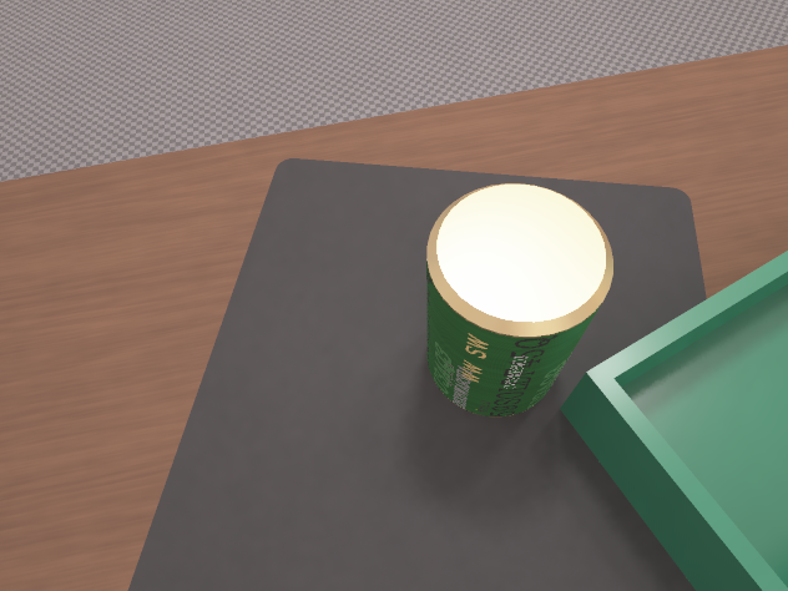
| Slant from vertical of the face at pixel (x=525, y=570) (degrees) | 90 deg |
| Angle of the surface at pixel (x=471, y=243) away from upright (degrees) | 90 deg |
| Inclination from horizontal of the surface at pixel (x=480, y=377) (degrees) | 90 deg |
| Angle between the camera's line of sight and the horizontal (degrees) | 60 deg |
